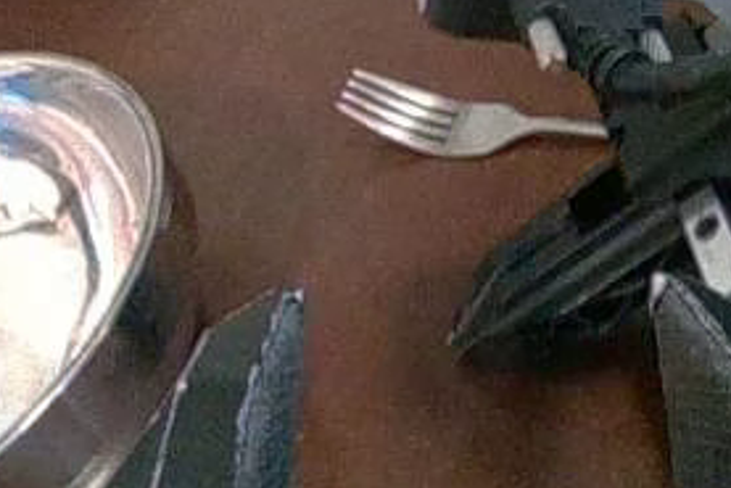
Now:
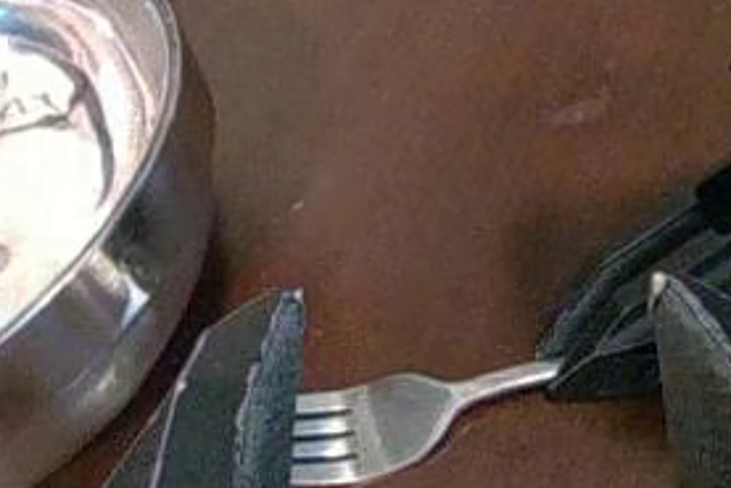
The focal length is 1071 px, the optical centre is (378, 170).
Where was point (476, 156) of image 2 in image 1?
[460, 262]
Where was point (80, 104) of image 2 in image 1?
[66, 211]
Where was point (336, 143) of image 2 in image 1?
[323, 245]
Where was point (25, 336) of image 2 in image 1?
[10, 458]
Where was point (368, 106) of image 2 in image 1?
[354, 208]
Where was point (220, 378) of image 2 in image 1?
on the gripper
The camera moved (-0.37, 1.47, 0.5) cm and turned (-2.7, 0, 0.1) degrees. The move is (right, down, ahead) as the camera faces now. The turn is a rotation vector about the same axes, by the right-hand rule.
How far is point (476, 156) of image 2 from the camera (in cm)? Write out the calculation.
In image 1: (460, 262)
Lens distortion: small
With the camera's turn undone = (460, 262) rotated by (2.7, 0, -0.1) degrees = (460, 211)
Parallax in y = 211 - 156 = 55 px
Pixels from centre = 211 - 170 = 41 px
Depth = (focal length × move down - pixels from centre × move ahead) / parallax = (1071 × 1.47 - 41 × 0.5) / 55 = (1574.37 - 20.5) / 55 = 1553.87 / 55 = 28.3 cm
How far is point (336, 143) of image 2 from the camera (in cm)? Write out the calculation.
In image 1: (323, 245)
Lens distortion: small
With the camera's turn undone = (323, 245) rotated by (2.7, 0, -0.1) degrees = (323, 195)
Parallax in y = 195 - 143 = 52 px
Pixels from centre = 195 - 170 = 25 px
Depth = (focal length × move down - pixels from centre × move ahead) / parallax = (1071 × 1.47 - 25 × 0.5) / 52 = (1574.37 - 12.5) / 52 = 1561.87 / 52 = 30.0 cm
